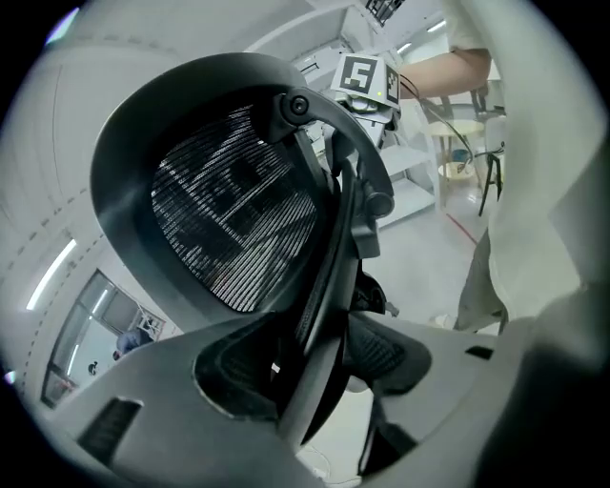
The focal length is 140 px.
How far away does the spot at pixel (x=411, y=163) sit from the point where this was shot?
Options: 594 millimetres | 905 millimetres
905 millimetres
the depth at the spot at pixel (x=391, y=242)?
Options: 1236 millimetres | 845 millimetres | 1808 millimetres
1236 millimetres
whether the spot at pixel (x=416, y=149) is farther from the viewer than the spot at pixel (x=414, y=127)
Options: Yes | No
Yes
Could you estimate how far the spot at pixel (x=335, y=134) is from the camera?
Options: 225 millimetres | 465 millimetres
225 millimetres
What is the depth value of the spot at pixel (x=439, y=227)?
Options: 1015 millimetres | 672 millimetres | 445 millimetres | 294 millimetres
1015 millimetres
